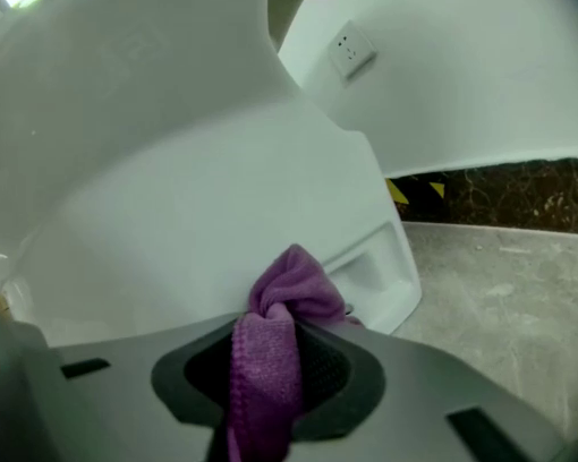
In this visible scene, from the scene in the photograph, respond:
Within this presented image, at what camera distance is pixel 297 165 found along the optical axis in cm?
11.8

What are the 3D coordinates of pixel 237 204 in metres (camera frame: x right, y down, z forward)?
(-0.034, -0.018, 0.108)

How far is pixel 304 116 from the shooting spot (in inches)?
4.54

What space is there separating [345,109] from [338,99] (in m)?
0.029

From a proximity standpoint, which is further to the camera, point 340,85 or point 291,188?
point 340,85

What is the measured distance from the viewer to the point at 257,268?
11.1 centimetres

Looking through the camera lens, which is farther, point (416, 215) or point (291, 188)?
point (416, 215)

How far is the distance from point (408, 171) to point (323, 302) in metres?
0.318

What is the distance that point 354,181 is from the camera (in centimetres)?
13.3

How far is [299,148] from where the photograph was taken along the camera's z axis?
0.118m

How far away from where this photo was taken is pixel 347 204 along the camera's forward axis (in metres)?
0.132

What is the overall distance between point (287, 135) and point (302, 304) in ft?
0.378

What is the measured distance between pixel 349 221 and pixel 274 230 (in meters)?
0.060

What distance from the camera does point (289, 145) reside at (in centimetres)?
11.6

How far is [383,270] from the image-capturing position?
153 millimetres

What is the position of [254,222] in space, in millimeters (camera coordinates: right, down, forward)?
(-23, -6, 111)

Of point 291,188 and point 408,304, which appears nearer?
point 291,188

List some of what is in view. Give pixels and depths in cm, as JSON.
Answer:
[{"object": "bunched purple cloth", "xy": [288, 291], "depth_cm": 10.0}]
